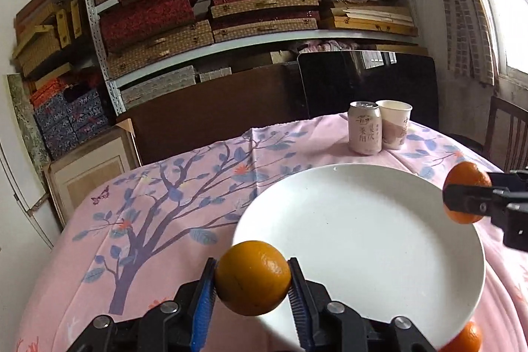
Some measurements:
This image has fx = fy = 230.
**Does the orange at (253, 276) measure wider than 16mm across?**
yes

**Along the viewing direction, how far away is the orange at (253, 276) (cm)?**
9.5cm

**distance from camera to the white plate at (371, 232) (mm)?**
224mm

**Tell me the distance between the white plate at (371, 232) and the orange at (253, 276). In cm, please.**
18.3cm

